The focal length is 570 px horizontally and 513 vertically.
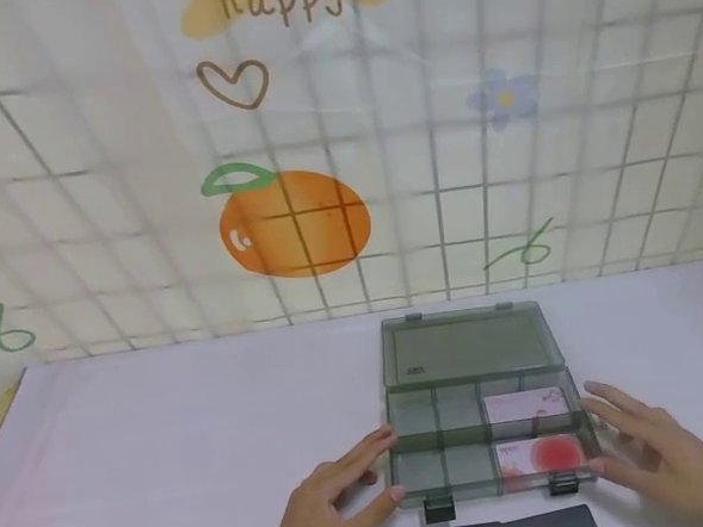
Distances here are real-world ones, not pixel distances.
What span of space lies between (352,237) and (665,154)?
364 mm

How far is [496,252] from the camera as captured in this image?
2.248 feet

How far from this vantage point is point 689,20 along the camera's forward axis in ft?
1.61

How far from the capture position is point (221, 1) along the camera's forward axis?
469 millimetres

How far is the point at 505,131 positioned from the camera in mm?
562

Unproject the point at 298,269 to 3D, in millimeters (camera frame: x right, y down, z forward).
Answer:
(-59, 8, 693)

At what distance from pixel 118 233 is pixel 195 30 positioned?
0.26 metres

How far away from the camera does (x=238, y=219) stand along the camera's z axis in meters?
0.63

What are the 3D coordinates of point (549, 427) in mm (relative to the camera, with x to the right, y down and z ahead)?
(202, 188, 558)

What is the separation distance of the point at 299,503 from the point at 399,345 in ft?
0.81

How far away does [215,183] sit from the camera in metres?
0.59

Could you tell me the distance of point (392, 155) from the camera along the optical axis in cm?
58.0

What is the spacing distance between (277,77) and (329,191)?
0.14 m

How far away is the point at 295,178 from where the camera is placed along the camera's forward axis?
0.59 m

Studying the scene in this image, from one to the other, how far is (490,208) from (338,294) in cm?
22.5

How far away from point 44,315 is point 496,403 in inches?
20.89

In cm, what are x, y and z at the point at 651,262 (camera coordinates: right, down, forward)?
(39.8, -0.3, 71.1)

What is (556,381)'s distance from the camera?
603 millimetres
